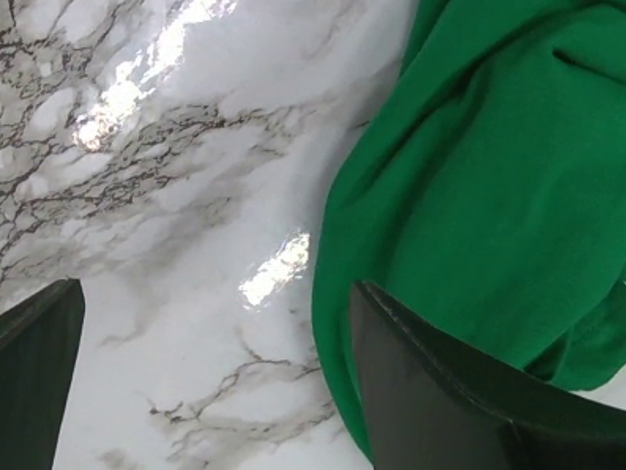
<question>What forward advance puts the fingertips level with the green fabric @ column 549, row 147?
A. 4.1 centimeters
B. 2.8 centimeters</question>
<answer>A. 4.1 centimeters</answer>
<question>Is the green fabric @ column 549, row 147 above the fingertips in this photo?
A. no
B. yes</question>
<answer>B. yes</answer>
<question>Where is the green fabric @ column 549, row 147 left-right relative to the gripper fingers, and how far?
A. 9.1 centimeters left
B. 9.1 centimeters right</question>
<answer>B. 9.1 centimeters right</answer>
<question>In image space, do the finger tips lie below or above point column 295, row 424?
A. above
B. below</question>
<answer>A. above</answer>
